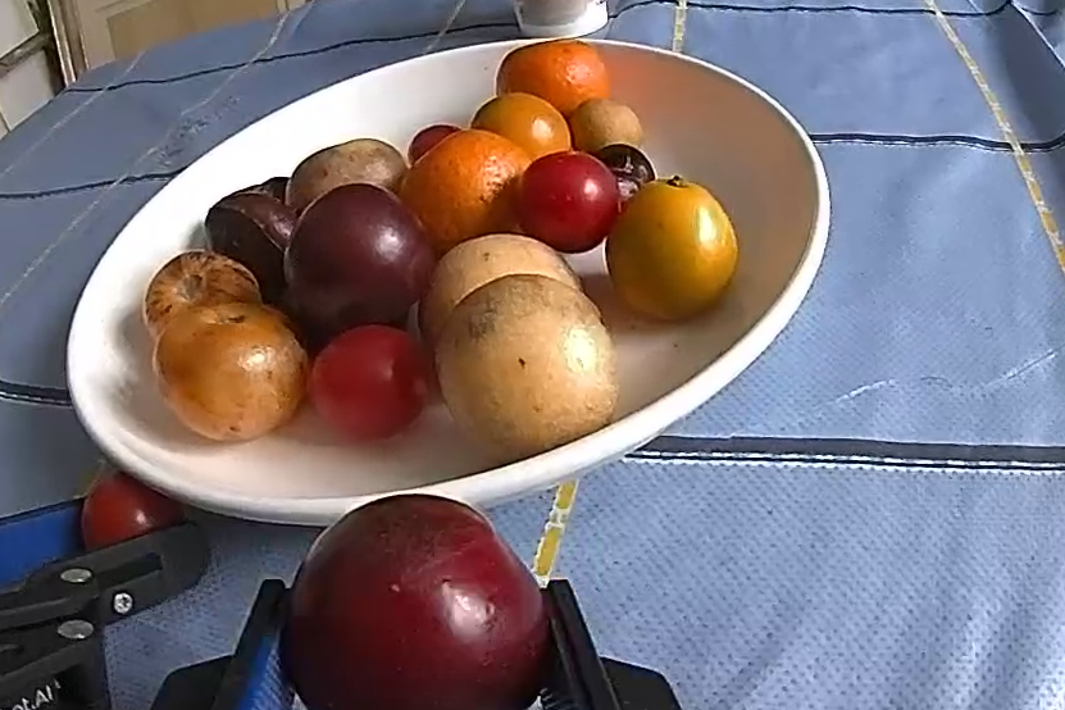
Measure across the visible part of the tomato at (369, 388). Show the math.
True span ~ 3.0 cm
Edge pixels: (369, 326), (369, 440)
Span in the image = 440 - 326 = 114 px
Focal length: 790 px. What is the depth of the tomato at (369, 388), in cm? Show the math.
Depth = focal length * true span / span in the image = 790 * 3.0 / 114 = 20.8 cm
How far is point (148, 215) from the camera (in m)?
0.307
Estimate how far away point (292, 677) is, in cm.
11.0
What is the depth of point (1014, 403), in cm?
17.3
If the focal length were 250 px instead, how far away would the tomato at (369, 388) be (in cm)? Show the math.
Depth = focal length * true span / span in the image = 250 * 3.0 / 114 = 6.6 cm
